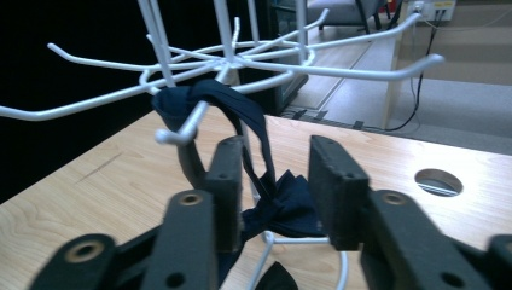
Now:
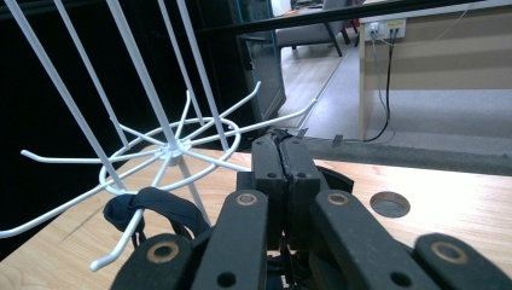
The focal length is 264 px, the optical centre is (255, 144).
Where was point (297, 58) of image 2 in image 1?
[323, 39]
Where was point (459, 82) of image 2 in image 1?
[503, 77]
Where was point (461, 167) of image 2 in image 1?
hidden
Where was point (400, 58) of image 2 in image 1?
[441, 44]
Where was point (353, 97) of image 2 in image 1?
[379, 84]
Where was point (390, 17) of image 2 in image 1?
out of view
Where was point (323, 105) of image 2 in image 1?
[345, 90]
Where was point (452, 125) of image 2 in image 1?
[482, 123]
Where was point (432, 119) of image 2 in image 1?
[462, 115]
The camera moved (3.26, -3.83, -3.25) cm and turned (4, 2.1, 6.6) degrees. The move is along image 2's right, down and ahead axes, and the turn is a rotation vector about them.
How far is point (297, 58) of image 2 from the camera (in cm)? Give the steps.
In image 1: (323, 39)
Lens distortion: small
Corrected for the turn = (323, 39) rotated by (-4, -2.1, -6.6) degrees = (300, 54)
Parallax in y = 54 − 58 = -4 px, too small to triangulate
Depth ≈ 320.7 cm
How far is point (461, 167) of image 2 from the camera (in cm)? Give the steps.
In image 1: hidden, so can't triangulate
Depth ≈ 124.4 cm
